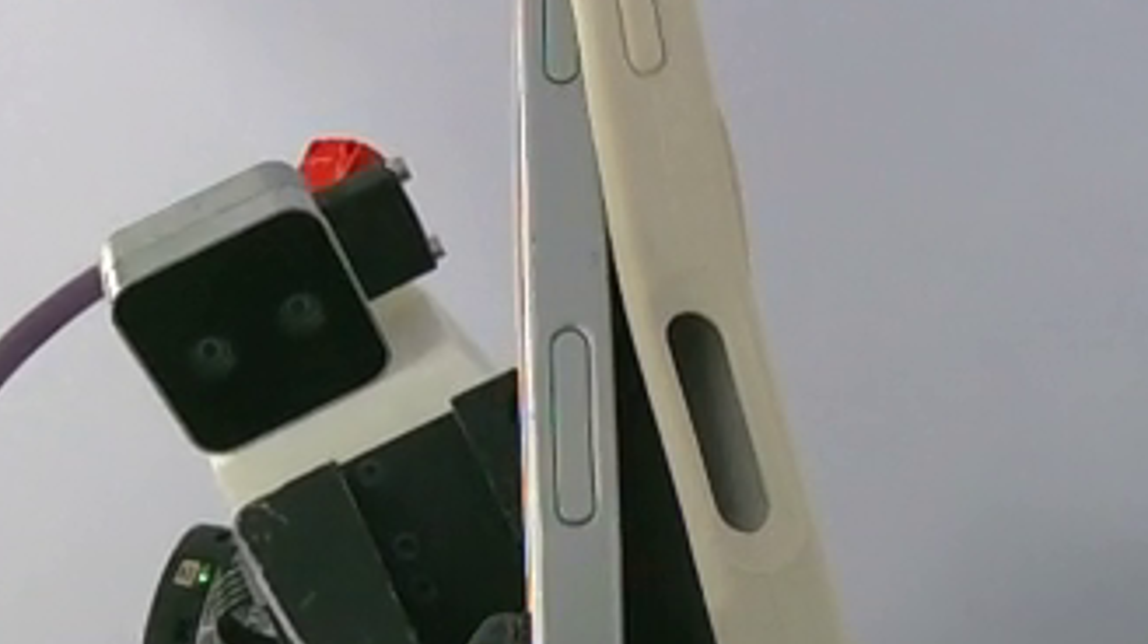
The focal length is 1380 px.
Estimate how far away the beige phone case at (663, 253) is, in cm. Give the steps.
Physical size ≈ 1.2 cm
Opposite edges: (618, 264), (744, 236)
Size in pixels = √((744 − 618)² + (264 − 236)²) = 129 px
Depth = focal length × physical size ÷ size in pixels = 1380 × 1.2 ÷ 129 = 12.8 cm
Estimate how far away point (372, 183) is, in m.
0.259
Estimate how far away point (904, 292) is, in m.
0.701
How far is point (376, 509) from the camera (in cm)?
23.7
